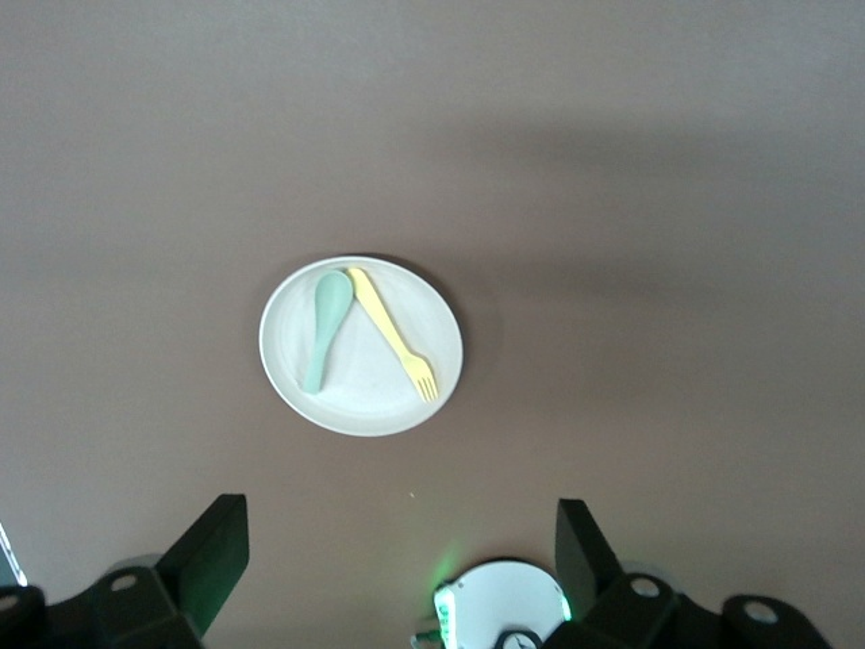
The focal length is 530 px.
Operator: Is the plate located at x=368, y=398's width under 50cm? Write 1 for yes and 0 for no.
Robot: 1
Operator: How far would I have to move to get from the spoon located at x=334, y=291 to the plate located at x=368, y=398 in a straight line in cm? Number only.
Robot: 12.9
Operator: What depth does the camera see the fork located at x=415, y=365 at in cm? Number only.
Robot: 53.8
